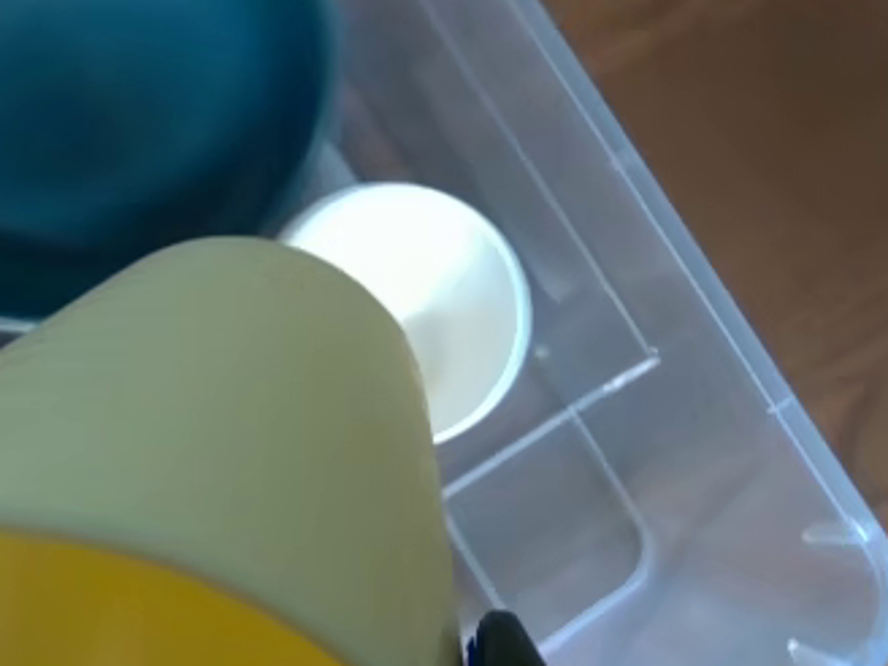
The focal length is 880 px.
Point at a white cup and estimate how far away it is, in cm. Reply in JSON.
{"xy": [410, 239], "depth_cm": 25.4}
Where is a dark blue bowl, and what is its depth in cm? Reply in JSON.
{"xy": [47, 44], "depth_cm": 33.0}
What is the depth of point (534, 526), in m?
0.363
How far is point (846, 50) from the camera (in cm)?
42.3
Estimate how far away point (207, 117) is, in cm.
33.5
